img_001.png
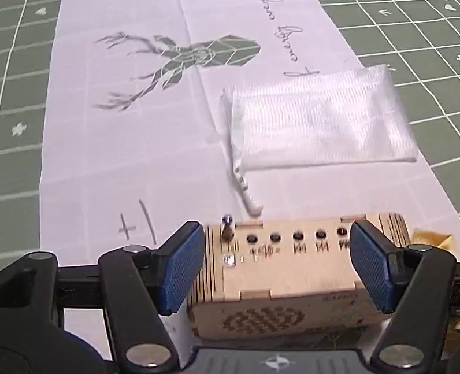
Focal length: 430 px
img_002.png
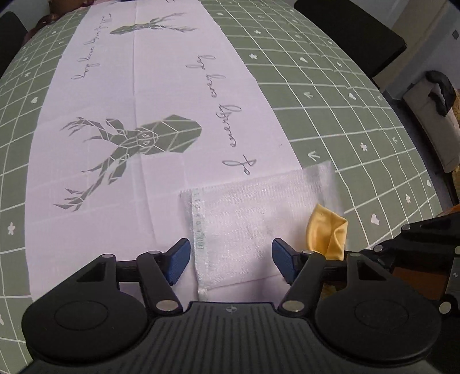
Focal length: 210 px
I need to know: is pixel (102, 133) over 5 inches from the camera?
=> yes
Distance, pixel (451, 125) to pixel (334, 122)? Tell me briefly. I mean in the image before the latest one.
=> Best guess: 4.3 inches.
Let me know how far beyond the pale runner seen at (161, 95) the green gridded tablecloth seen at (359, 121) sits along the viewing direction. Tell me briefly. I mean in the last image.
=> About 2.1 inches.
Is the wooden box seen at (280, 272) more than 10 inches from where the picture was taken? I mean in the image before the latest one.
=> no
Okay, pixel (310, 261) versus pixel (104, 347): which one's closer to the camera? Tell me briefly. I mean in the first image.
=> Pixel (310, 261).
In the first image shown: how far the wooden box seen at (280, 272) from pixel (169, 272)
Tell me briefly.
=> The distance is about 3.6 inches.
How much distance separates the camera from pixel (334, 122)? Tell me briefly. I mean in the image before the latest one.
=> Roughly 13.6 inches.
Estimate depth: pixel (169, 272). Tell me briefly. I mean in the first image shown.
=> About 4.4 inches from the camera.
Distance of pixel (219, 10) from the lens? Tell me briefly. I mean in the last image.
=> It's about 13.9 inches away.
